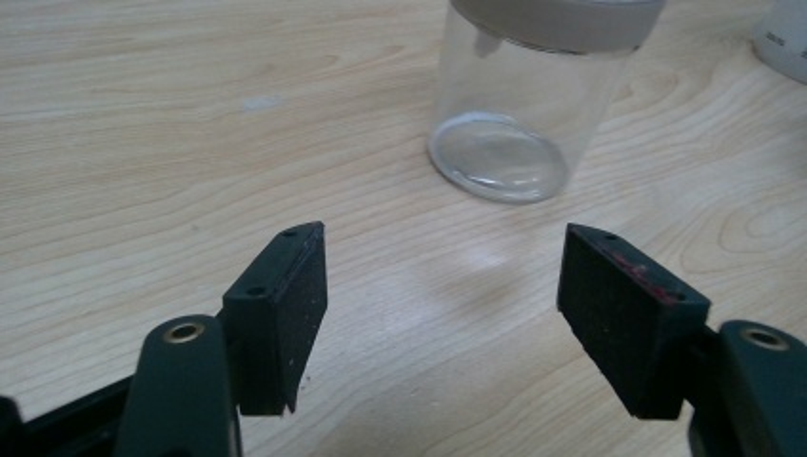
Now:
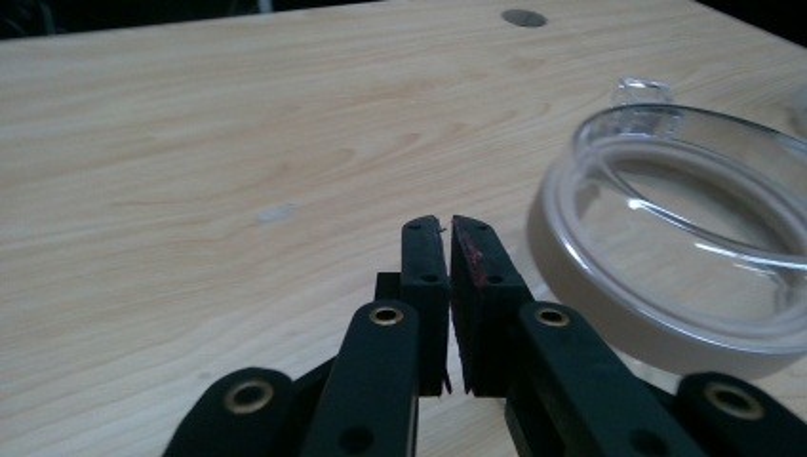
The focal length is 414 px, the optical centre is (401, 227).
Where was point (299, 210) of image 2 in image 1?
[286, 101]
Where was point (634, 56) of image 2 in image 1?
out of view
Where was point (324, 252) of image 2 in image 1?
[311, 134]
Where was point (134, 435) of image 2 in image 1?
[125, 273]
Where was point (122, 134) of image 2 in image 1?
[99, 34]
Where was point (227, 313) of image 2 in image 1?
[215, 179]
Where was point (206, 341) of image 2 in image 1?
[195, 201]
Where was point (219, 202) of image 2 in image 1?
[204, 93]
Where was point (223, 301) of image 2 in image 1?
[211, 170]
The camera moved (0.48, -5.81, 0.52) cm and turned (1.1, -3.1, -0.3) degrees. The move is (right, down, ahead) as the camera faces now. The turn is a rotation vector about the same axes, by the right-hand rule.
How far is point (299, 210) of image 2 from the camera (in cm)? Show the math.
In image 1: (286, 101)
Lens distortion: small
Without the rotation = (286, 101) rotated by (-1.1, 3.1, 0.3) degrees = (311, 111)
Disparity in y = 111 - 210 = -99 px
Pixels from centre = 111 - 227 = -116 px
Depth = (focal length × move down - pixels from centre × move ahead) / disparity = (414 × (-5.81) - (-116) × 0.52) / (-99) = (-2405.34 - (-60.32)) / (-99) = -2345.02 / (-99) = 23.7 cm
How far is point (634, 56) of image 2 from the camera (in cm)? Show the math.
In image 1: out of view, so can't triangulate
Estimated depth ≈ 39.8 cm
